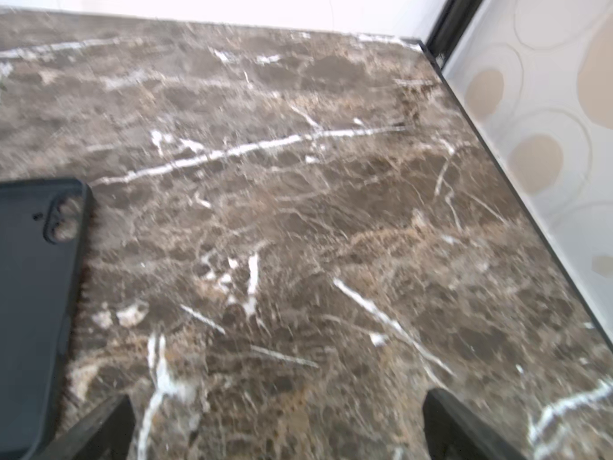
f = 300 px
What's the z-distance of the spot at (386, 280) from the camera? [millimetres] Digits only.
Answer:
207
What depth would a depth sensor at the camera report for the spot at (202, 55)? [millimetres] Digits only.
Answer:
297
Give me the direct distance from the spot at (253, 193) to the spot at (496, 108). [millimetres] Digits only.
Answer:
325
Along the viewing direction, how far away is the spot at (223, 412)? [millimetres] Digits only.
Answer:
147
How far is the spot at (337, 104) to the spot at (202, 55)? [millimetres] Digits only.
Answer:
143
From where this photo was taken, how far away is the spot at (337, 104)? [millimetres] Digits only.
Answer:
297
Would you say the spot at (524, 301) is behind the spot at (496, 108), depth-wise, from the camera's view? (yes/no)
Answer:
no
In this picture, how far from the camera is the spot at (253, 193)? [millimetres] Digits only.
Answer:
222
